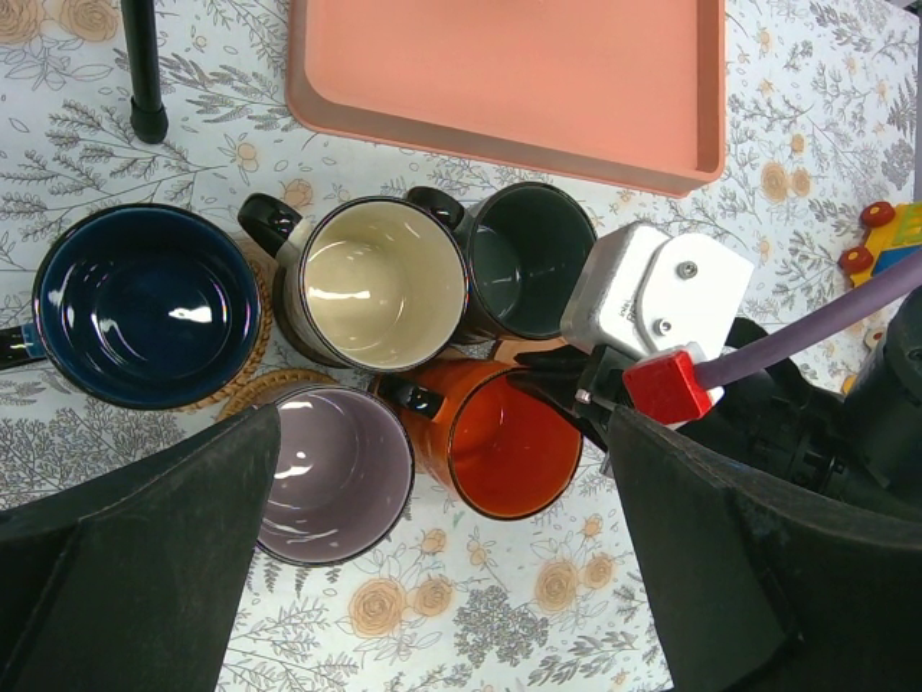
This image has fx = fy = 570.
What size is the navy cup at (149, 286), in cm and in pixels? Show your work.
Physical size ≈ 8.8 cm
Endpoints: (129, 407), (163, 205)
Size in pixels = sqrt((163 - 129)^2 + (407 - 205)^2) = 205 px
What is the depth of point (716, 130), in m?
0.465
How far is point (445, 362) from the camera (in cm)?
36.8
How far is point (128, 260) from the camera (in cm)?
30.3
